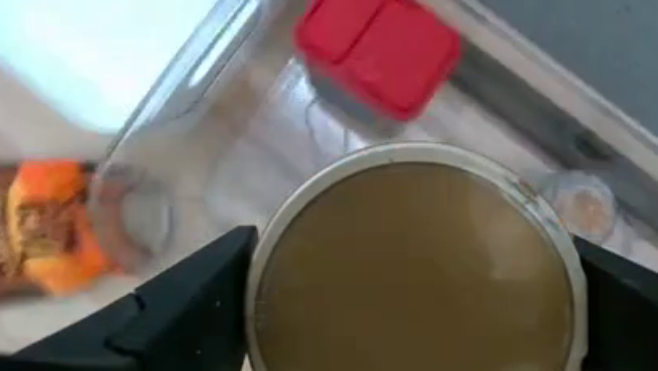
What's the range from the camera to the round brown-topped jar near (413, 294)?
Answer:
~86 mm
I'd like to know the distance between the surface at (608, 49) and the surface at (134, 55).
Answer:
~1152 mm
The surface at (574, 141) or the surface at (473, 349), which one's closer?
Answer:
the surface at (473, 349)
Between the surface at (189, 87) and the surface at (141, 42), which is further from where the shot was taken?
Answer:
the surface at (141, 42)
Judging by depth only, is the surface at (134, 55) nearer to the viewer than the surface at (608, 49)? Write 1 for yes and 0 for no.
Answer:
1
